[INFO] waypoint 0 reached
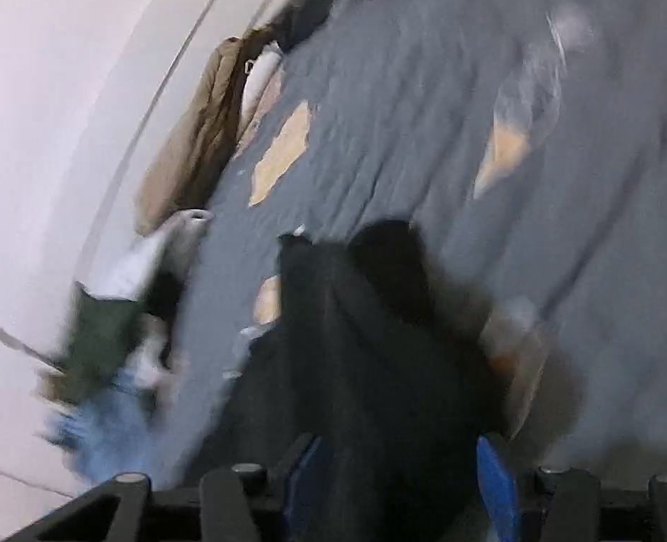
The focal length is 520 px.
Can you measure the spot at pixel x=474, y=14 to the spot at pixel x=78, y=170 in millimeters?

1646

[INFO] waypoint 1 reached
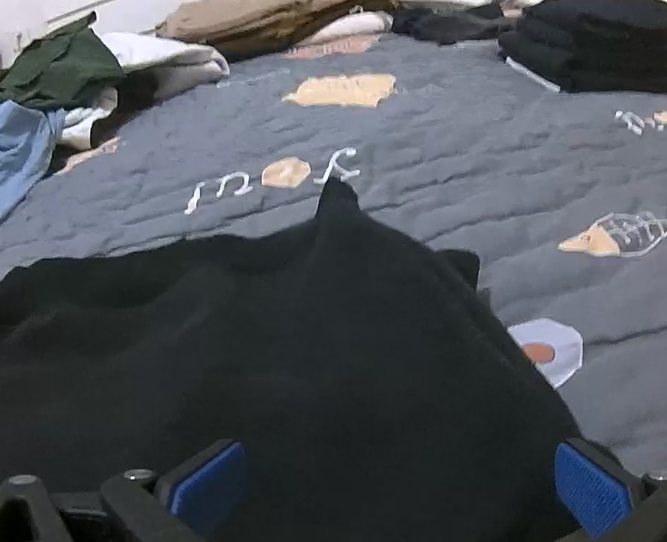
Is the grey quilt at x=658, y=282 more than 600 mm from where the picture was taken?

No

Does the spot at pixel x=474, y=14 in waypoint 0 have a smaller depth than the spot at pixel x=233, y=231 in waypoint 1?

Yes

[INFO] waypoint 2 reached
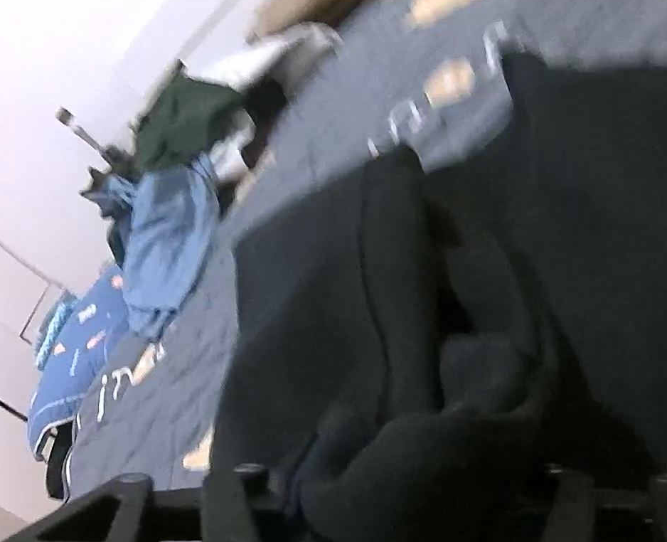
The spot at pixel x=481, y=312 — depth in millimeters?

165

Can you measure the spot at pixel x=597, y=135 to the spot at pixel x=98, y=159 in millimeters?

2193

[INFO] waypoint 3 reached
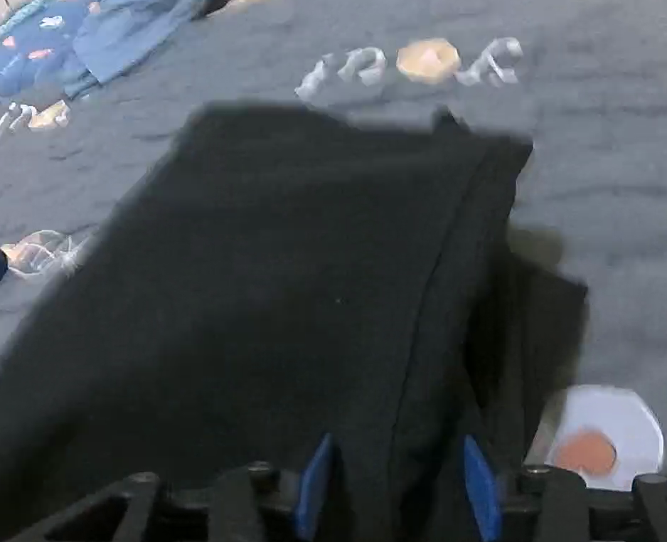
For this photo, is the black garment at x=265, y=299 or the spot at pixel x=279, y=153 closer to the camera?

black garment at x=265, y=299

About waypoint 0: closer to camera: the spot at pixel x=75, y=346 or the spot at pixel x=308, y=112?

spot at pixel x=308, y=112

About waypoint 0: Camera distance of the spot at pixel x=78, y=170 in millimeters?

1704

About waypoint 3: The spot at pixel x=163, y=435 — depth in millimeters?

165

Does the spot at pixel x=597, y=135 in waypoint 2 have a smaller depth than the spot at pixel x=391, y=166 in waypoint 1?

Yes

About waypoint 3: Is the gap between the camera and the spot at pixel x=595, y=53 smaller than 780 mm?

Yes

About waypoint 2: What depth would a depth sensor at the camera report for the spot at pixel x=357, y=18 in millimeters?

1221

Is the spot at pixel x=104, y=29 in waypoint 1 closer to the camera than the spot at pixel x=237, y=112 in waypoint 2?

No

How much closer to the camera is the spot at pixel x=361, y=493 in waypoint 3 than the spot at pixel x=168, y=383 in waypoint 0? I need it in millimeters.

881

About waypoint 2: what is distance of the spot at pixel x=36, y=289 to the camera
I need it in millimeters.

2304

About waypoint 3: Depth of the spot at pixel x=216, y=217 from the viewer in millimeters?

239

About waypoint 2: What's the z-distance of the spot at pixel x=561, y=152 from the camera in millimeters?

204

